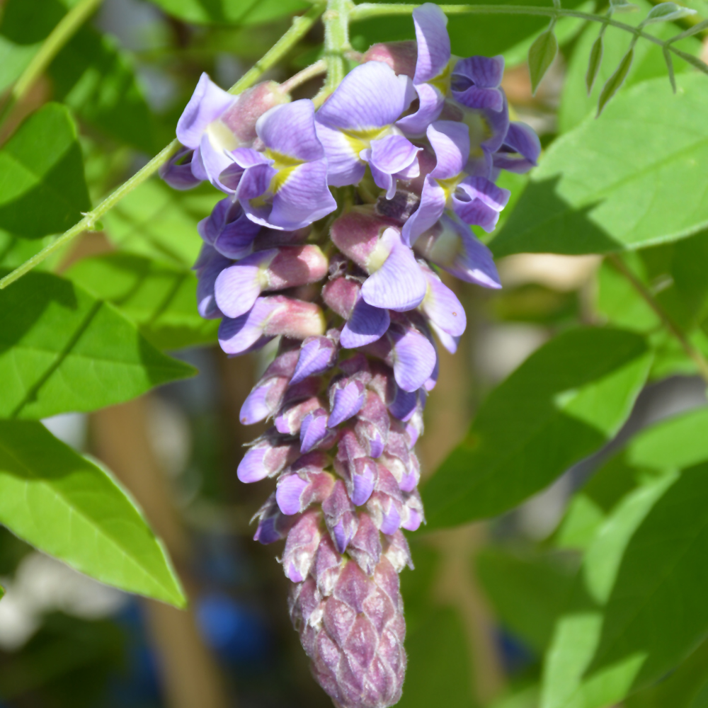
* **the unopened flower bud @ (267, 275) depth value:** 15.9cm.
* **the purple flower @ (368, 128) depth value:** 14.9cm.
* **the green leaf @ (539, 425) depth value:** 22.2cm.
